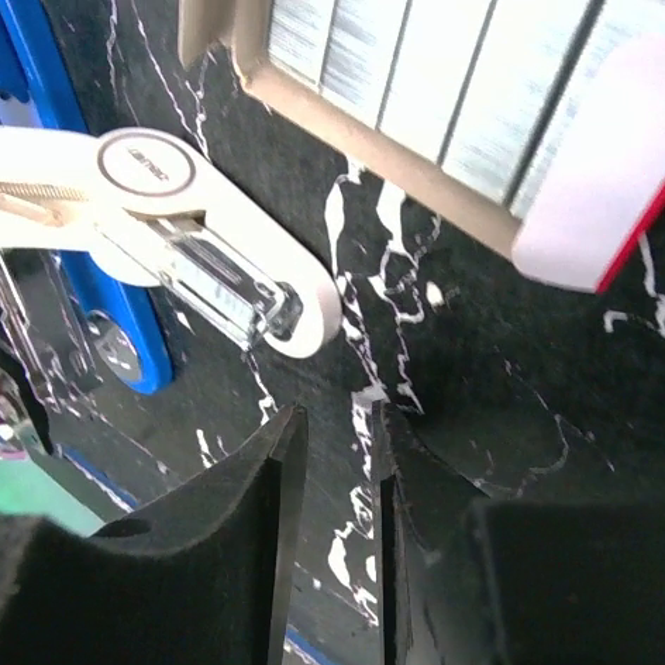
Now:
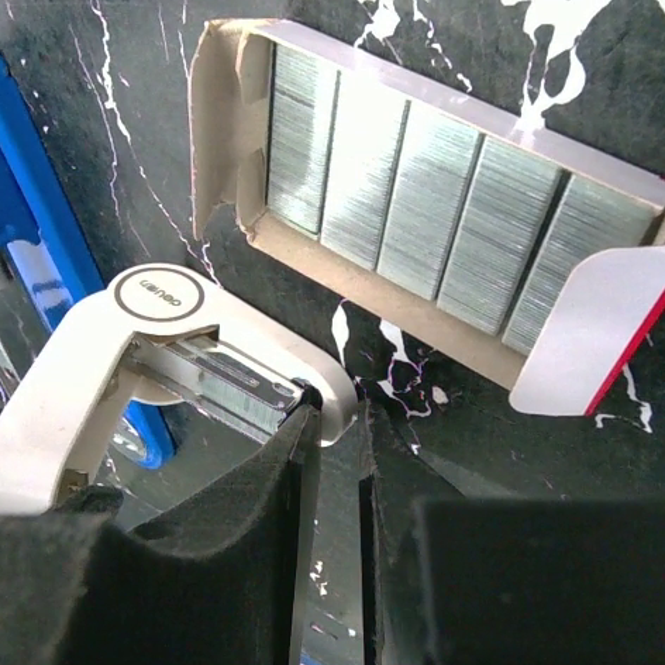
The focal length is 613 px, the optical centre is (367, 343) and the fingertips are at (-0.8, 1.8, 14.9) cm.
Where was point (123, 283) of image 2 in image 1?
[108, 147]
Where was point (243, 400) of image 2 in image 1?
[222, 294]
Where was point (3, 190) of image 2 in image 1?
out of view
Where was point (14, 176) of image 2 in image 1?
[3, 21]
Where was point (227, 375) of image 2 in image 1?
[209, 266]
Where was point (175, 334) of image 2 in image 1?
[158, 214]
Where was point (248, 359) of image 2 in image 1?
[232, 251]
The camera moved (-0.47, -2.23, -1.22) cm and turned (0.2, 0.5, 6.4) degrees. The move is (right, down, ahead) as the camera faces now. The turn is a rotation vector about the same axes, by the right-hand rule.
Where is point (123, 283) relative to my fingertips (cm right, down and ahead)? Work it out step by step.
Same point in image 1: (108, 147)
Lens distortion: small
Without the rotation = (108, 147) rotated by (-0.2, -0.5, -6.4) degrees = (82, 179)
Disparity in y = 179 - 283 = -104 px
Pixels from centre = 179 - 343 = -164 px
Depth = (focal length * move down - pixels from centre * move ahead) / disparity = (613 * (-2.23) - (-164) * (-1.22)) / (-104) = (-1366.99 - 200.08) / (-104) = -1567.07 / (-104) = 15.1 cm
Right of the camera = (x - centre x) * depth / focal length = (123 - 367) * 15.1 / 613 = -6.0 cm
Down from the camera = (y - centre y) * depth / focal length = (283 - 343) * 15.1 / 613 = -1.5 cm
From the fingertips = (right, down, depth) - fingertips = (-6.0, -1.5, 15.1) - (-0.8, 1.8, 14.9) = (-5.2, -3.3, 0.2) cm
Between the fingers? no
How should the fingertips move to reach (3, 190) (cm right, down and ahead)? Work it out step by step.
Same point in image 1: out of view, so can't triangulate
Depth: about 16.4 cm
Right of the camera: about -9.9 cm
Down from the camera: about -4.1 cm
From the fingertips = (right, down, depth) - fingertips = (-9.9, -4.1, 16.4) - (-0.8, 1.8, 14.9) = (-9.1, -5.9, 1.5) cm
Between the fingers? no
